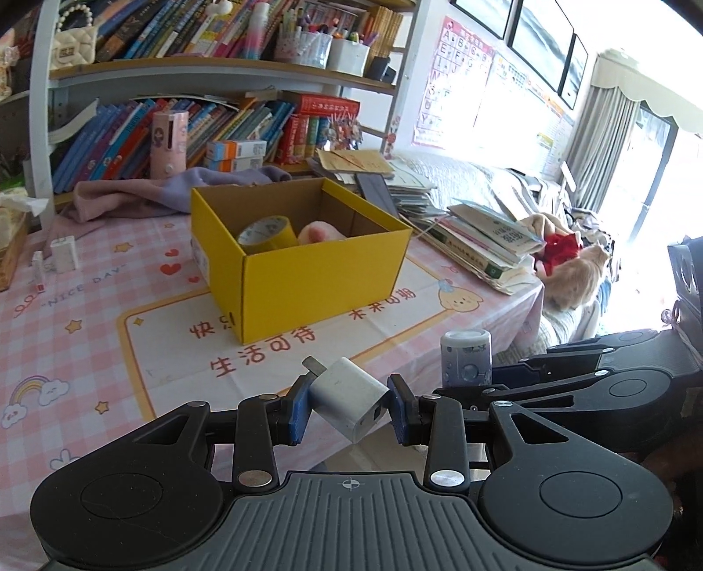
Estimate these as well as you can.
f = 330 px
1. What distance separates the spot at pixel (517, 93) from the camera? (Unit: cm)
162.4
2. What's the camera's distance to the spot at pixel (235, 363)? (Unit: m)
0.338
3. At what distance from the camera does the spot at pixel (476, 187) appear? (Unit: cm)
148.0
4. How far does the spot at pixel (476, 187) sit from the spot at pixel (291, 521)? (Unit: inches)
66.0
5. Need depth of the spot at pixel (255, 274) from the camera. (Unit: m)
0.311
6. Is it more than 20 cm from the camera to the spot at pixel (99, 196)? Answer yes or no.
yes
